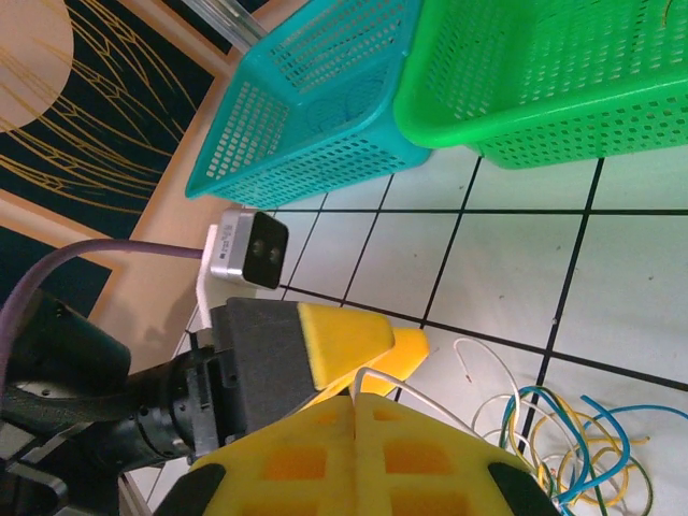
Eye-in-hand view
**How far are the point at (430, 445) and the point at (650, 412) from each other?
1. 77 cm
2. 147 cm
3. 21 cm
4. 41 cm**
3

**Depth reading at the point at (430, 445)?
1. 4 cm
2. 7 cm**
2

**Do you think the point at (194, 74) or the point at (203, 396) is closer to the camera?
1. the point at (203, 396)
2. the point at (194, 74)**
1

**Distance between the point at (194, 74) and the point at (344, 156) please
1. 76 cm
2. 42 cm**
2

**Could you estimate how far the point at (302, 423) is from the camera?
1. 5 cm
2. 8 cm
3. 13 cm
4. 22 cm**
2

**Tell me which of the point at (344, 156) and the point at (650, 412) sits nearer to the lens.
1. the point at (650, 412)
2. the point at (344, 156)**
1

